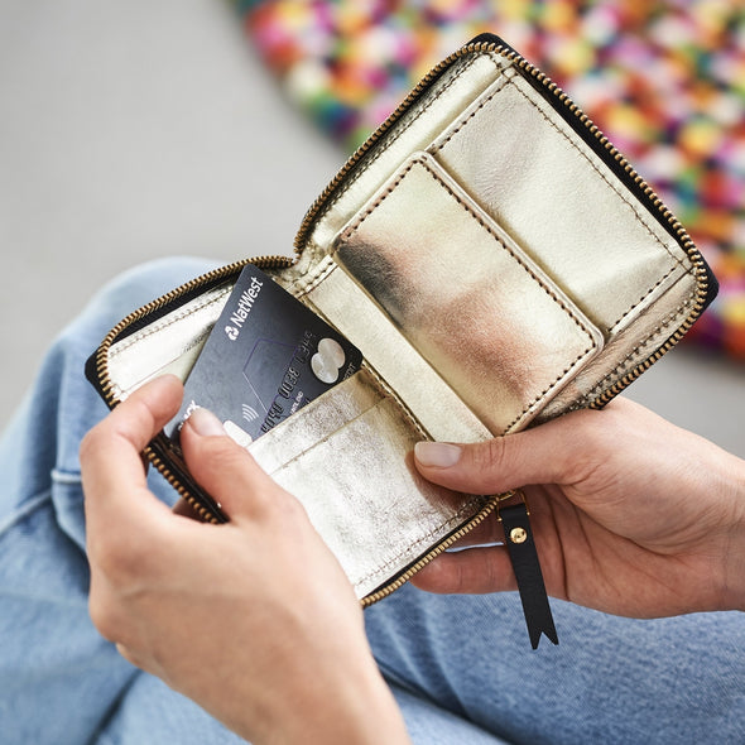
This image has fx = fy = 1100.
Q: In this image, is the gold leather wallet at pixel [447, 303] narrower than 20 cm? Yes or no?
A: yes
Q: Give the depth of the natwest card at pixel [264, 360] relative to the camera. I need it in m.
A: 0.39
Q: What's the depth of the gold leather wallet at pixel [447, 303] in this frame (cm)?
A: 39
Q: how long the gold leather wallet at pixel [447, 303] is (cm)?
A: 19
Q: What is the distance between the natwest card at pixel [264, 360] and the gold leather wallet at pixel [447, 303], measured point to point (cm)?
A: 7
